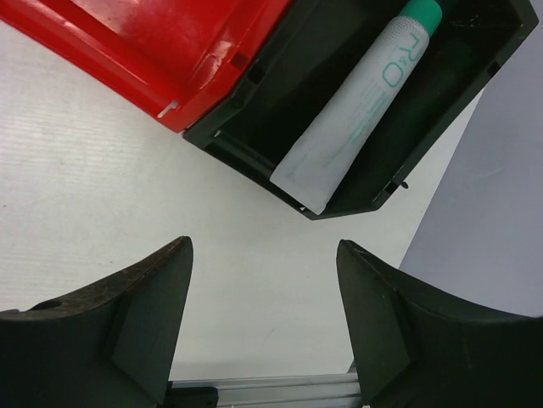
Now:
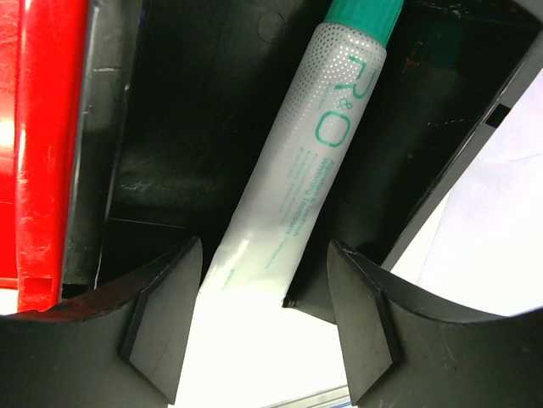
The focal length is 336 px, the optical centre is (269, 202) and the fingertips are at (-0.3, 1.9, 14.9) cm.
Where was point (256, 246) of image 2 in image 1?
[326, 142]
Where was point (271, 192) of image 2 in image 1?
[347, 104]
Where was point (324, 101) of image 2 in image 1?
[392, 55]
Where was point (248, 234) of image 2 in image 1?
[324, 130]
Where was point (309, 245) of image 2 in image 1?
[357, 158]
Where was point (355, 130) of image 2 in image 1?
[405, 80]
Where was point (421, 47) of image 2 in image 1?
[449, 43]
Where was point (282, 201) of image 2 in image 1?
[351, 112]
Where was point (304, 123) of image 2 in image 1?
[377, 64]
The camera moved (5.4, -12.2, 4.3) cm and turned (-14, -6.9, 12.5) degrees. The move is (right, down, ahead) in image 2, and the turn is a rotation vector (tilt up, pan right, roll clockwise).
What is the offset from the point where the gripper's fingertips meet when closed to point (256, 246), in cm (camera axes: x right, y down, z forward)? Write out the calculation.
Same point in image 1: (326, 142)
Lens distortion: small
Corrected for the turn = (326, 142) rotated by (14, 6.9, -12.5) degrees = (350, 32)
Shift in y = 32 - 246 = -214 px
Pixels from centre = 32 - 202 = -170 px
Depth = (focal length × move down - pixels from centre × move ahead) / shift = (336 × (-12.2) - (-170) × 4.3) / (-214) = (-4099.2 - (-731)) / (-214) = -3368.2 / (-214) = 15.7 cm
Right of the camera = (x - centre x) × depth / focal length = (256 - 269) × 15.7 / 336 = -0.6 cm
Down from the camera = (y - centre y) × depth / focal length = (246 - 202) × 15.7 / 336 = 2.1 cm
From the fingertips = (right, down, depth) - fingertips = (-0.6, 2.1, 15.7) - (-0.3, 1.9, 14.9) = (-0.3, 0.2, 0.8) cm
Between the fingers? yes
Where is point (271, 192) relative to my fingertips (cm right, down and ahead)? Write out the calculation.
Same point in image 1: (347, 104)
Lens distortion: small
Corrected for the turn = (347, 104) rotated by (14, 6.9, -12.5) degrees = (366, -22)
Shift in y = -22 - 192 = -214 px
Pixels from centre = -22 - 202 = -224 px
Depth = (focal length × move down - pixels from centre × move ahead) / shift = (336 × (-12.2) - (-224) × 4.3) / (-214) = (-4099.2 - (-963.2)) / (-214) = -3136 / (-214) = 14.7 cm
Right of the camera = (x - centre x) × depth / focal length = (271 - 269) × 14.7 / 336 = 0.1 cm
Down from the camera = (y - centre y) × depth / focal length = (192 - 202) × 14.7 / 336 = -0.4 cm
From the fingertips = (right, down, depth) - fingertips = (0.1, -0.4, 14.7) - (-0.3, 1.9, 14.9) = (0.4, -2.3, -0.2) cm
Between the fingers? no
